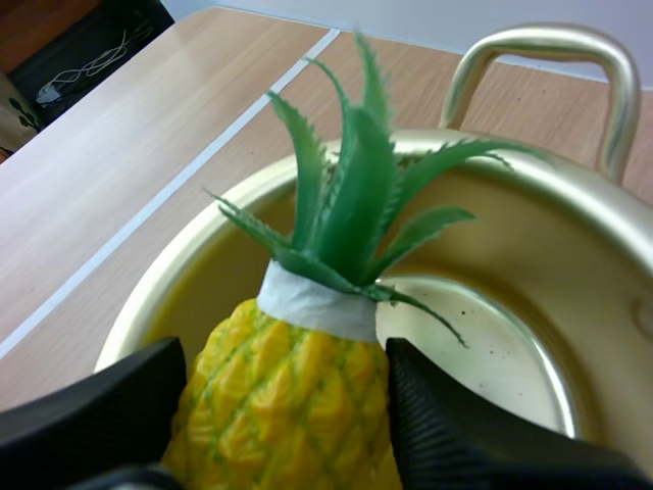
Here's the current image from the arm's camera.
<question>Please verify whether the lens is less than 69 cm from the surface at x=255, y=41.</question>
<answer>Yes.</answer>
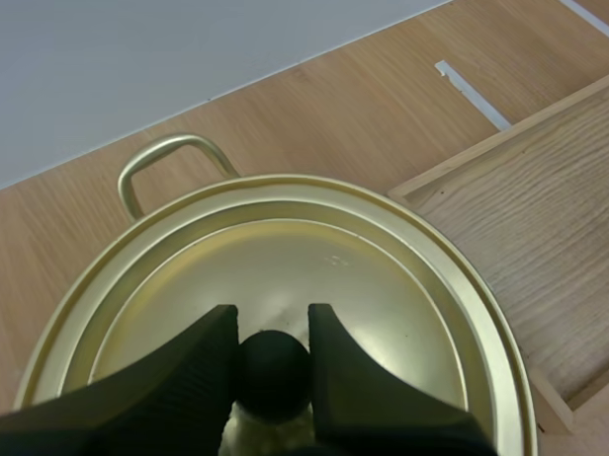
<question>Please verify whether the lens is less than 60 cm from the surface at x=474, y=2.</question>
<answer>Yes.</answer>
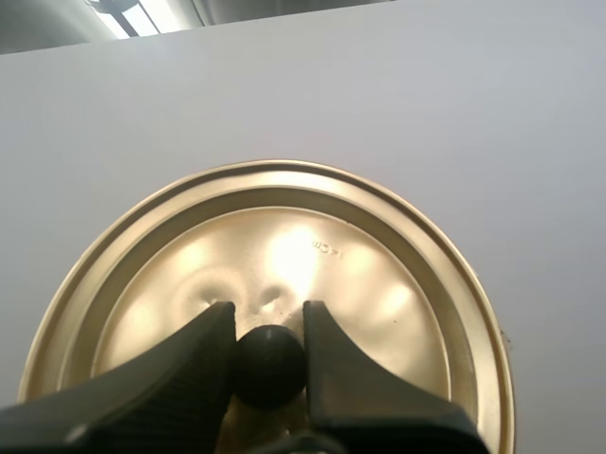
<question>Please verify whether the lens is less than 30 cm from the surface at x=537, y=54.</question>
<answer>No.</answer>
